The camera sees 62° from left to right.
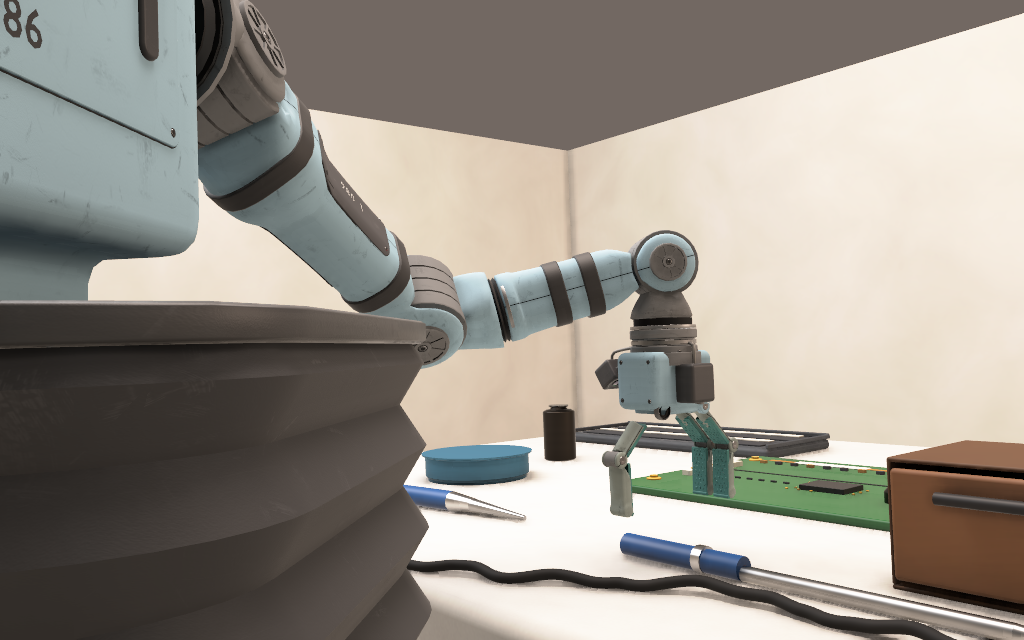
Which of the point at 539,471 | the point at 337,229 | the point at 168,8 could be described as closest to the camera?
the point at 168,8

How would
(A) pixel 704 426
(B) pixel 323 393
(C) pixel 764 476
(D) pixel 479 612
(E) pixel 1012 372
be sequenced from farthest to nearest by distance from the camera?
(E) pixel 1012 372 > (C) pixel 764 476 > (A) pixel 704 426 > (D) pixel 479 612 > (B) pixel 323 393

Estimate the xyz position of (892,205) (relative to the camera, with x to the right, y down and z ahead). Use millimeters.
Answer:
(1133, -341, 2520)

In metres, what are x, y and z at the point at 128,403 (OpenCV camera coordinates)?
(-0.093, 0.020, 0.205)

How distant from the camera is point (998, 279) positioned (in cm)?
229.3

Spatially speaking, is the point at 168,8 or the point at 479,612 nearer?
the point at 168,8

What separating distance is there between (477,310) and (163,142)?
0.39 m

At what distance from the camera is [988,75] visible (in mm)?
2309

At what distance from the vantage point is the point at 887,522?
0.91m

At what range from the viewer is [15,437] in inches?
7.72

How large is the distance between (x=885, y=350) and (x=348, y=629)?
2.52 meters

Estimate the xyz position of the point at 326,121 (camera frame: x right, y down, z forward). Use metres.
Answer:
(-0.640, -0.685, 2.921)

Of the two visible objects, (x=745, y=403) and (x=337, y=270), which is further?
(x=745, y=403)

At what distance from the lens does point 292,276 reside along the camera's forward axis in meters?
2.82

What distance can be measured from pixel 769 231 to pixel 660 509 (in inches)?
77.65

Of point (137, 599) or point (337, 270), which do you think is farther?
point (337, 270)

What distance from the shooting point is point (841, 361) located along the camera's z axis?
265.1 cm

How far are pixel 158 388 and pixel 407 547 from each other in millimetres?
187

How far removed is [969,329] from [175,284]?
7.584 feet

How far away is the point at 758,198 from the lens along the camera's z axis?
2.88 metres

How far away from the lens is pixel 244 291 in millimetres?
2711

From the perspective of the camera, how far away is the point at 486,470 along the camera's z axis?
1.32 m

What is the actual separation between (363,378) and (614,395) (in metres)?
3.15
